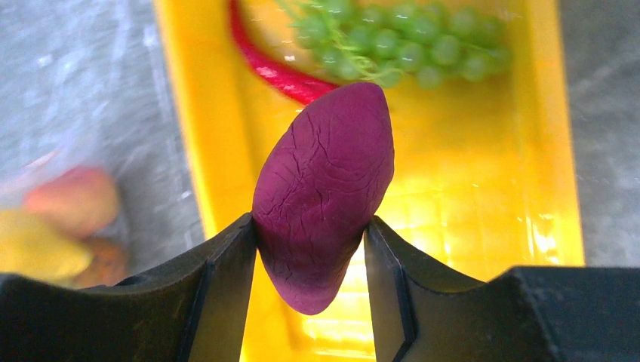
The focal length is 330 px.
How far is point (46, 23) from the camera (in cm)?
38.9
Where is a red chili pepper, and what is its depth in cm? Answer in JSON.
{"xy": [296, 84], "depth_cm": 24.5}
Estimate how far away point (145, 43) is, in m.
0.336
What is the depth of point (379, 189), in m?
0.122
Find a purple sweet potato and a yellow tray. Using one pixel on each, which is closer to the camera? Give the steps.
Purple sweet potato: pixel (327, 169), depth ≈ 11.2 cm
Yellow tray: pixel (481, 203), depth ≈ 24.0 cm
Compare the depths: 11.2 < 24.0
Closer: purple sweet potato
